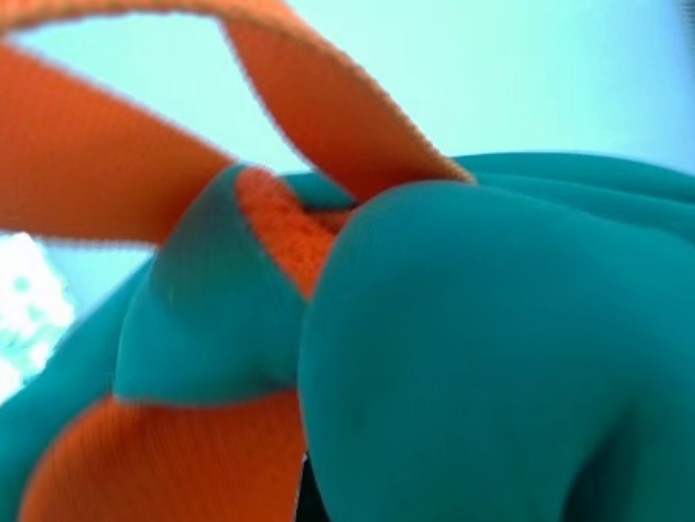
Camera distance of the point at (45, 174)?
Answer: roughly 0.082 m
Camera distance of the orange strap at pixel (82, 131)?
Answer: roughly 0.081 m
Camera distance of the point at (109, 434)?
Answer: roughly 0.087 m
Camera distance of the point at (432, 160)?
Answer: roughly 0.072 m
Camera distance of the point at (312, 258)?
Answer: roughly 0.073 m
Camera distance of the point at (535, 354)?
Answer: roughly 0.055 m
